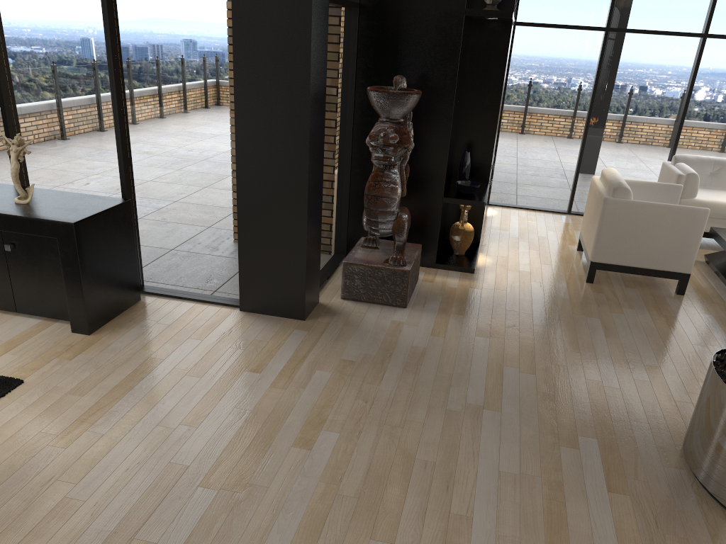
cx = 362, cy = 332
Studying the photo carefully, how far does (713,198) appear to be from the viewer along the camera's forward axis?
6423 millimetres

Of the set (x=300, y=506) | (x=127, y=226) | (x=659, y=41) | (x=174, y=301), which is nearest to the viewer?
(x=300, y=506)

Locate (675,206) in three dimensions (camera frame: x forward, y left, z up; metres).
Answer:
(5.04, -2.52, 1.01)

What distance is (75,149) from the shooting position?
4351 millimetres

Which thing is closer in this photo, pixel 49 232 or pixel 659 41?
pixel 49 232

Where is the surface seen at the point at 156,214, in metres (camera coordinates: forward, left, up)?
(4.42, 1.46, 0.83)

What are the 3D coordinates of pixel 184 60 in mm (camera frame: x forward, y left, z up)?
(3928, 1119, 1705)

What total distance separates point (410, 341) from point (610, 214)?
7.33 ft

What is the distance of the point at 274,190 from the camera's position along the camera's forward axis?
13.3 ft

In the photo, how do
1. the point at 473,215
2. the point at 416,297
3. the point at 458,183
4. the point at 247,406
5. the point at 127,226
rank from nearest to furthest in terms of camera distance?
the point at 247,406
the point at 127,226
the point at 416,297
the point at 458,183
the point at 473,215

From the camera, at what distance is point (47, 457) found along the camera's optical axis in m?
2.89

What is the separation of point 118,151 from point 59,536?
2.72 m

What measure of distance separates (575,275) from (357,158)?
7.20 ft

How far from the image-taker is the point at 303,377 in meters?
3.69

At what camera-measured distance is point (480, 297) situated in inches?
196

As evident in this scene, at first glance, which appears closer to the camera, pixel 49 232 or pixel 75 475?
pixel 75 475

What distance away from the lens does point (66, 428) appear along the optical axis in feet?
10.2

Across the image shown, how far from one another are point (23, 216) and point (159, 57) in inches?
51.2

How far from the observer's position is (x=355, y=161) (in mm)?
5307

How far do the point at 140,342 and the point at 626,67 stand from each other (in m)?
5.98

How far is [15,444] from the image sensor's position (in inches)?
117

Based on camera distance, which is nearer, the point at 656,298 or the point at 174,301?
the point at 174,301

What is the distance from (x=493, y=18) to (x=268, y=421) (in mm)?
3725
